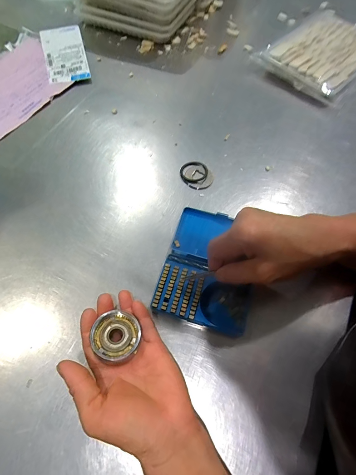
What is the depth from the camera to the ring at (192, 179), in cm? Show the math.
Opposite edges: (179, 172), (208, 172)
Actual size across the line of sight ≈ 4.3 cm
Size in pixels = 208 - 179 = 29 px
Focal length ≈ 260 px
Depth = focal length · actual size / size in pixels = 260 · 4.3 / 29 = 38.6 cm
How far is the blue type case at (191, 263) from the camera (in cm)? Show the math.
Opposite edges: (230, 217), (194, 324)
Actual size across the line of sight ≈ 13.7 cm
Size in pixels = √((230 - 194)² + (324 - 217)²) = 113 px
Depth = focal length · actual size / size in pixels = 260 · 13.7 / 113 = 31.5 cm
